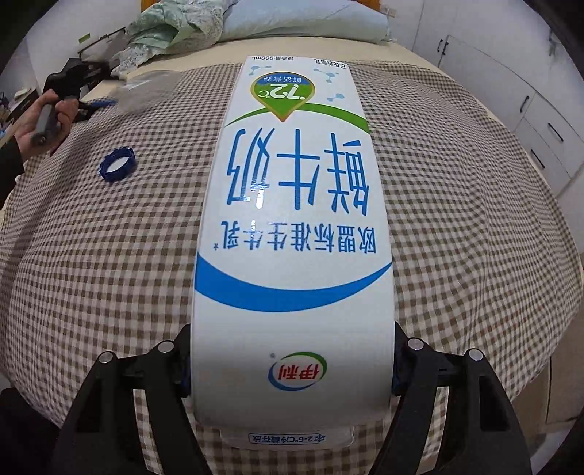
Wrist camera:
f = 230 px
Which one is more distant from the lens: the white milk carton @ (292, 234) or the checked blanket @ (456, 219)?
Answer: The checked blanket.
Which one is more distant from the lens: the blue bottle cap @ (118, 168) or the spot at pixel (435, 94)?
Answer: The spot at pixel (435, 94).
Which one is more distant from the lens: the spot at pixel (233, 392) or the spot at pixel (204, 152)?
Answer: The spot at pixel (204, 152).
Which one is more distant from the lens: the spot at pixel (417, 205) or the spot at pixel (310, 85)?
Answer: The spot at pixel (417, 205).
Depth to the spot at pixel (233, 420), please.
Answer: About 2.2 in.
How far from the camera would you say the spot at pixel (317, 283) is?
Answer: About 2.8 in.
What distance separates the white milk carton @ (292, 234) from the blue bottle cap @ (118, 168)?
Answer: About 10.7 in.
